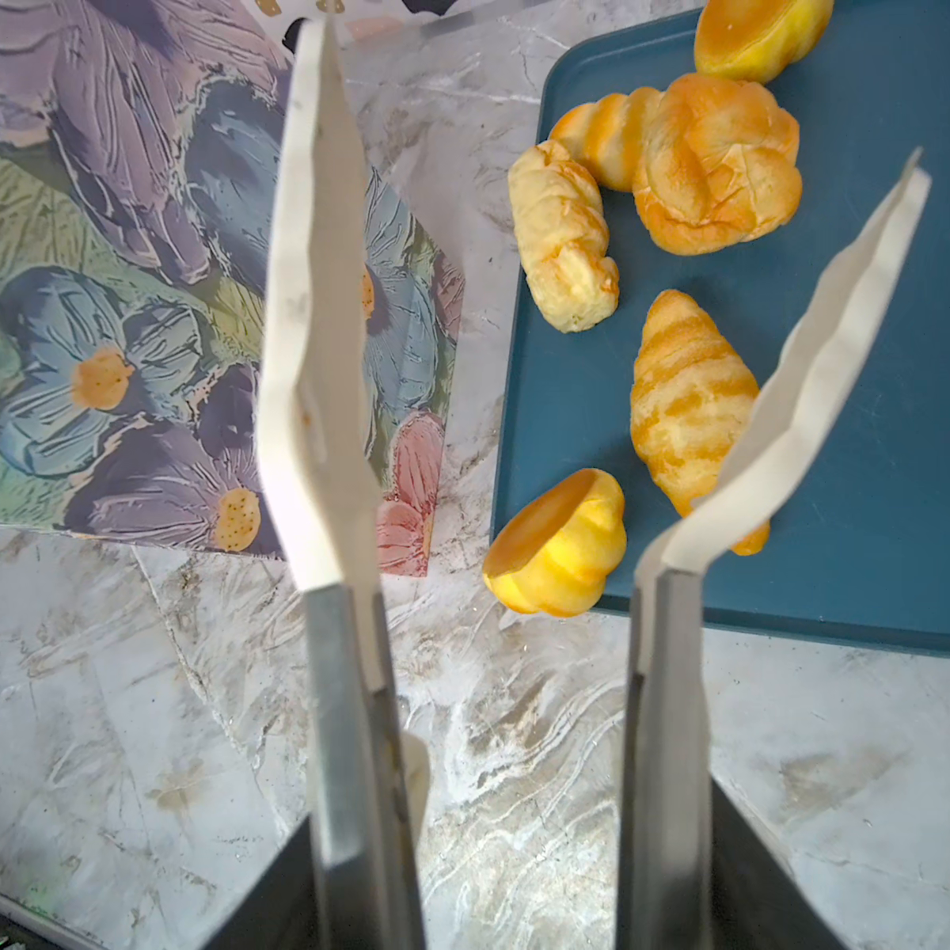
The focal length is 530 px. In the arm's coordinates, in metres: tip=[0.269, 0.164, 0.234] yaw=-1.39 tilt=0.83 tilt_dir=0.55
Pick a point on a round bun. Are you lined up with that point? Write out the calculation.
Round bun: at (556, 547)
Going straight down, the gripper lands at: (664, 684)
Error right in the image ≈ -0.037 m
Error up in the image ≈ 0.063 m
Image right, in the arm's axes = (cos(yaw), sin(yaw)) = (cos(-1.39), sin(-1.39)) = (0.180, -0.984)
Image up, in the arm's axes = (-sin(yaw), cos(yaw)) = (0.984, 0.180)
Move = error right × image right + error up × image up = -0.037 × (0.180, -0.984) + 0.063 × (0.984, 0.180) = (0.055, 0.048) m
Target = tip + move = (0.269, 0.164) + (0.055, 0.048) = (0.324, 0.212) m
Length of the move = √(0.055² + 0.048²) = 0.073 m
Lined up (within 0.02 m)? 0.073 ≥ 0.02, so no
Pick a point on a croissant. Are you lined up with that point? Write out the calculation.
Croissant: at (687, 402)
Going straight down, the gripper lands at: (664, 684)
Error right in the image ≈ 0.028 m
Error up in the image ≈ 0.128 m
Image right, in the arm's axes = (cos(yaw), sin(yaw)) = (cos(-1.39), sin(-1.39)) = (0.180, -0.984)
Image up, in the arm's axes = (-sin(yaw), cos(yaw)) = (0.984, 0.180)
Move = error right × image right + error up × image up = 0.028 × (0.180, -0.984) + 0.128 × (0.984, 0.180) = (0.131, -0.005) m
Target = tip + move = (0.269, 0.164) + (0.131, -0.005) = (0.400, 0.159) m
Length of the move = √(0.131² + (-0.005)²) = 0.131 m
Lined up (within 0.02 m)? 0.131 ≥ 0.02, so no
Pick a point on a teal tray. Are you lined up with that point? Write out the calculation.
Teal tray: at (927, 412)
Going straight down, the gripper lands at: (664, 684)
Error right in the image ≈ 0.142 m
Error up in the image ≈ 0.126 m
Image right, in the arm's axes = (cos(yaw), sin(yaw)) = (cos(-1.39), sin(-1.39)) = (0.180, -0.984)
Image up, in the arm's axes = (-sin(yaw), cos(yaw)) = (0.984, 0.180)
Move = error right × image right + error up × image up = 0.142 × (0.180, -0.984) + 0.126 × (0.984, 0.180) = (0.150, -0.117) m
Target = tip + move = (0.269, 0.164) + (0.150, -0.117) = (0.419, 0.047) m
Length of the move = √(0.150² + (-0.117)²) = 0.190 m
Lined up (within 0.02 m)? 0.190 ≥ 0.02, so no
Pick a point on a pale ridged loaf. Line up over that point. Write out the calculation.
Pale ridged loaf: at (560, 238)
Going straight down, the gripper lands at: (664, 684)
Error right in the image ≈ -0.032 m
Error up in the image ≈ 0.230 m
Image right, in the arm's axes = (cos(yaw), sin(yaw)) = (cos(-1.39), sin(-1.39)) = (0.180, -0.984)
Image up, in the arm's axes = (-sin(yaw), cos(yaw)) = (0.984, 0.180)
Move = error right × image right + error up × image up = -0.032 × (0.180, -0.984) + 0.230 × (0.984, 0.180) = (0.221, 0.073) m
Target = tip + move = (0.269, 0.164) + (0.221, 0.073) = (0.490, 0.237) m
Length of the move = √(0.221² + 0.073²) = 0.233 m
Lined up before moving (within 0.02 m)? 0.233 ≥ 0.02, so no
